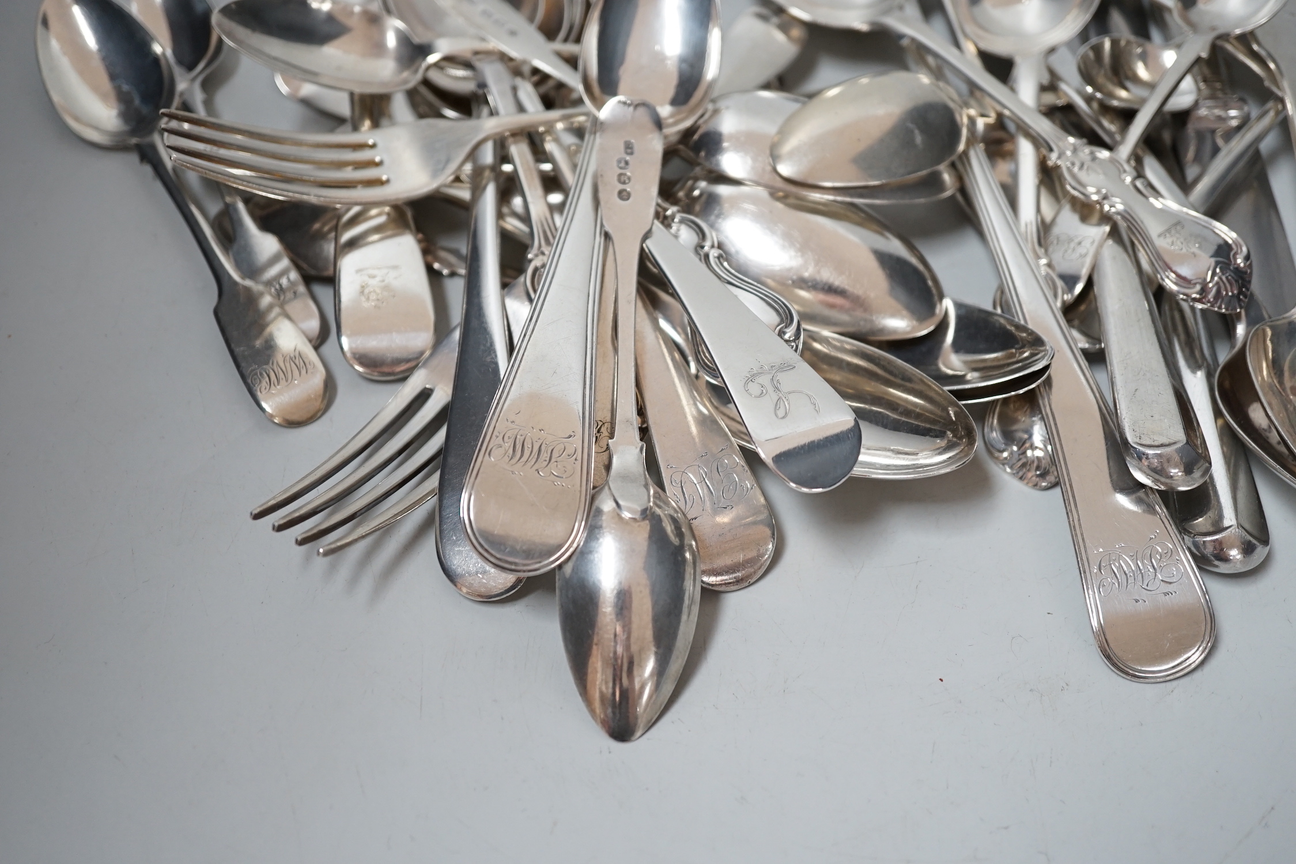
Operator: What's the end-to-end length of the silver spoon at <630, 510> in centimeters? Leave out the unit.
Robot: 12.5
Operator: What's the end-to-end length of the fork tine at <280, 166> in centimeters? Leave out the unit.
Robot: 5.1
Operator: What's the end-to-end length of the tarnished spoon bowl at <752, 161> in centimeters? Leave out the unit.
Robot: 6.5
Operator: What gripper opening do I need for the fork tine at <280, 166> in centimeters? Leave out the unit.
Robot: 0.4
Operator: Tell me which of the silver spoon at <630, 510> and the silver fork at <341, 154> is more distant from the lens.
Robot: silver fork
